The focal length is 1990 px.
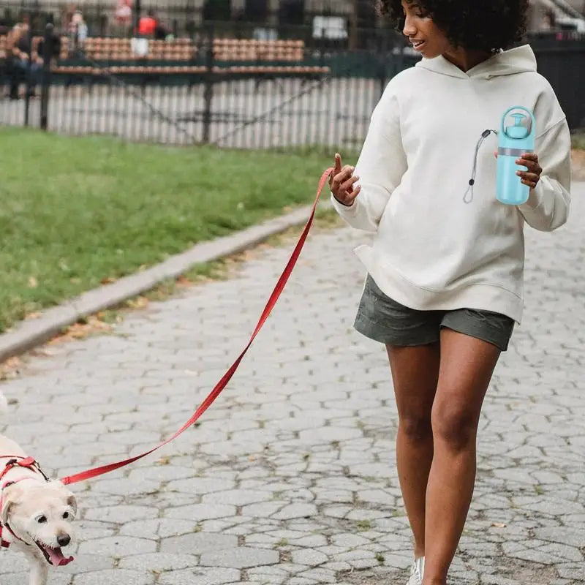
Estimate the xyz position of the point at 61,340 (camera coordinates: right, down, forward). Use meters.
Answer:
(-1.46, 0.30, 12.51)

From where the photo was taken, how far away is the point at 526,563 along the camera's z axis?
703 centimetres

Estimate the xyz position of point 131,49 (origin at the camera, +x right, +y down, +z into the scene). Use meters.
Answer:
(-2.89, -4.35, 35.56)

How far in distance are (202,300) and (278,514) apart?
669cm

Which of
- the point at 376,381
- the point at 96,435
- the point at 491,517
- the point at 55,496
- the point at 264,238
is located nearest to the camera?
the point at 55,496

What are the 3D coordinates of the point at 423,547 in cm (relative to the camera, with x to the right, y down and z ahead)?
(42, 82, 638)

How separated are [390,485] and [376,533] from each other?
90cm

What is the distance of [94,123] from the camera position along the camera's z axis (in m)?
32.5

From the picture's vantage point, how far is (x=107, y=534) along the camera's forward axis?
7.39 m

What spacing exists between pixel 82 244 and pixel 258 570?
9.65 m

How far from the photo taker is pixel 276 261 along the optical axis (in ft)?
55.0

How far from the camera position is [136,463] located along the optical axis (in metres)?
8.84

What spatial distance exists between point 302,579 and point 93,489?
1711 mm

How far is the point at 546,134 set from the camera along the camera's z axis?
223 inches

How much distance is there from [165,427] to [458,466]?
13.3 feet

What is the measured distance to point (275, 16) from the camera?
65773 millimetres

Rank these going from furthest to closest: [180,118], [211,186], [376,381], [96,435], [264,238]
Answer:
1. [180,118]
2. [211,186]
3. [264,238]
4. [376,381]
5. [96,435]

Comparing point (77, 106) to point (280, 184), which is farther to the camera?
point (77, 106)

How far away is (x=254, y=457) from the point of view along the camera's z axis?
8.98 meters

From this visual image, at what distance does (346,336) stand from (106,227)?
17.0 ft

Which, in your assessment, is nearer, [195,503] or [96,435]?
[195,503]

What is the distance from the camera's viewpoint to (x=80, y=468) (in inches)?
341

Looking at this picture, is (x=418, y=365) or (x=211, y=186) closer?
(x=418, y=365)
